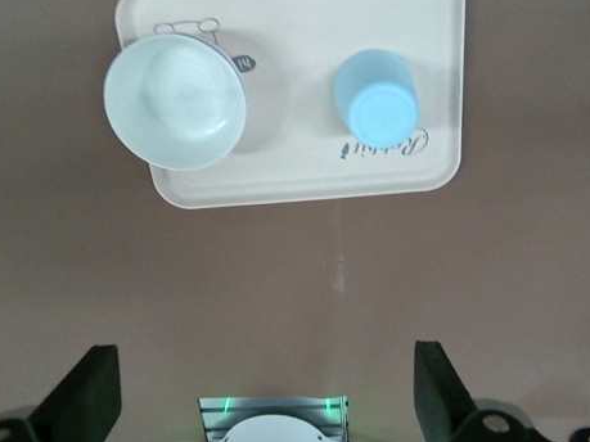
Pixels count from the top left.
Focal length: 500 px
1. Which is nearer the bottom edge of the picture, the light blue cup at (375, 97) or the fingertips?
The fingertips
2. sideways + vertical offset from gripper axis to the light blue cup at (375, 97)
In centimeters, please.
Right 6.8 centimeters and up 9.4 centimeters
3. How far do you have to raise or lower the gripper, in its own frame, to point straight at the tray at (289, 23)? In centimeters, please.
Up 16.2 centimeters
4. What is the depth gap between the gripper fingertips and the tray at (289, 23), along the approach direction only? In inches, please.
11.7 inches
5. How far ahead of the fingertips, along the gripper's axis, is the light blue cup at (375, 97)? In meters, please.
0.230 meters
